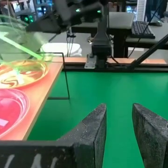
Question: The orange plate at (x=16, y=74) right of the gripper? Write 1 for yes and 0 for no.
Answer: 0

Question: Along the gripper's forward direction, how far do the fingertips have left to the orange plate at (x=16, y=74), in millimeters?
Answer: roughly 289 mm

